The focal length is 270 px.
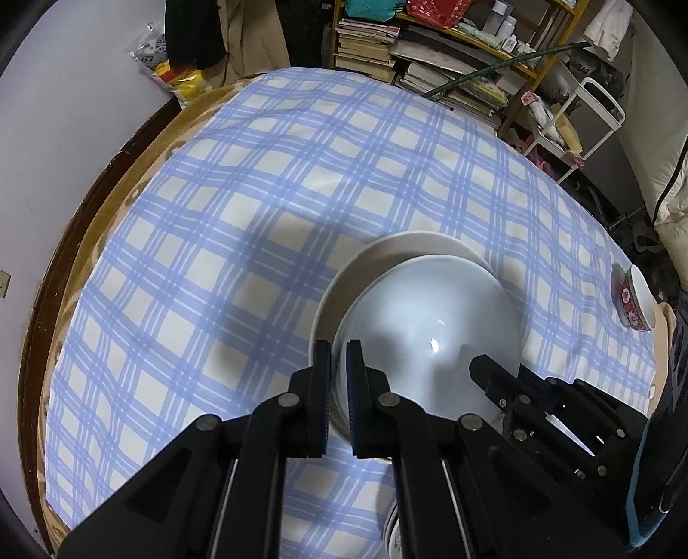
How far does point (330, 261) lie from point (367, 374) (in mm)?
121

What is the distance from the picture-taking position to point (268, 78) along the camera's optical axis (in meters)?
0.304

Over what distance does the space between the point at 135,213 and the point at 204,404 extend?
0.677ft

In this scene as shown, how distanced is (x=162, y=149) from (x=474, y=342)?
446 millimetres

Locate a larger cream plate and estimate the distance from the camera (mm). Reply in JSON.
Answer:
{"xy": [366, 262], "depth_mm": 146}

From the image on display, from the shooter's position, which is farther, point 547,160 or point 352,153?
point 547,160

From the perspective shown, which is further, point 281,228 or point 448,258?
point 281,228

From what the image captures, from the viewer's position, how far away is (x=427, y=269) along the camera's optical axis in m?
0.145

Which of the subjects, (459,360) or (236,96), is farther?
(236,96)

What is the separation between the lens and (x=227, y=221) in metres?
0.209

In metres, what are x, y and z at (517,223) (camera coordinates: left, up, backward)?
(-0.195, 0.062, -0.242)

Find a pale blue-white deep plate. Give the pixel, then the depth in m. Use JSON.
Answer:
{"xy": [429, 318], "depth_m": 0.166}

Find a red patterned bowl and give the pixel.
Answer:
[633,301]

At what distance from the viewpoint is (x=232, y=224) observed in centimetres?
20.8

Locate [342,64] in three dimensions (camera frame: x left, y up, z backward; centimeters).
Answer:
(-0.7, 75.3, -70.6)

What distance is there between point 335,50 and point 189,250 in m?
0.884

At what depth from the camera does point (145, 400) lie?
157 millimetres

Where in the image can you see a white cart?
(599, 108)

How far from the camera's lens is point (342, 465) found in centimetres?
16.4

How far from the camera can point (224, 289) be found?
0.628ft

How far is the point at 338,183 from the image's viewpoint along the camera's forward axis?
0.750ft
